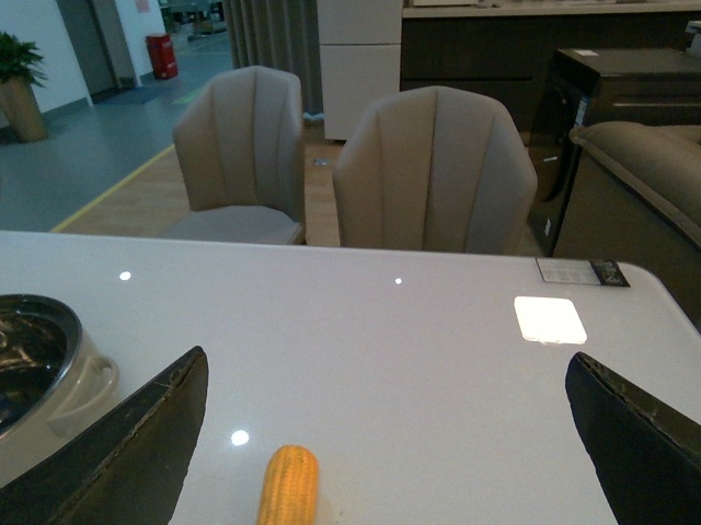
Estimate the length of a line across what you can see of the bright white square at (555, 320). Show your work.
Physical size ≈ 9.2 cm
Endpoints: (519, 319), (580, 321)
Size in pixels = √((580 − 519)² + (321 − 319)²) = 61 px
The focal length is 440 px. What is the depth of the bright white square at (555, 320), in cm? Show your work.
Depth = focal length × physical size / size in pixels = 440 × 9.2 / 61 = 66.4 cm
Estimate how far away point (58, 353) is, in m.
0.474
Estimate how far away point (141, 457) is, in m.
0.074
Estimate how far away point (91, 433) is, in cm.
7.1
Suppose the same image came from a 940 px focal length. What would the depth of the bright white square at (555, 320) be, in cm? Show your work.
Depth = focal length × physical size / size in pixels = 940 × 9.2 / 61 = 141.8 cm
